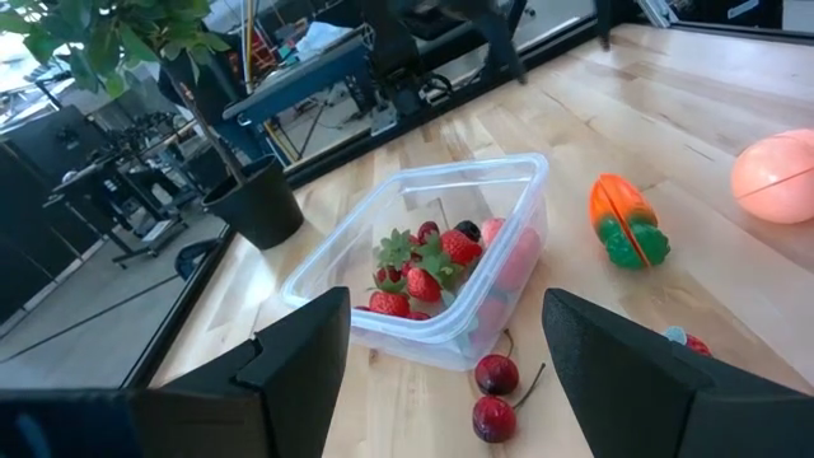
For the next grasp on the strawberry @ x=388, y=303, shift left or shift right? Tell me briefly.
The answer is left.
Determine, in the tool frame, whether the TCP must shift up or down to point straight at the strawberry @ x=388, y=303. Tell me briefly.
It's down.
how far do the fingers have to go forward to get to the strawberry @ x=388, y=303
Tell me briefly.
The strawberry @ x=388, y=303 is 164 mm ahead.
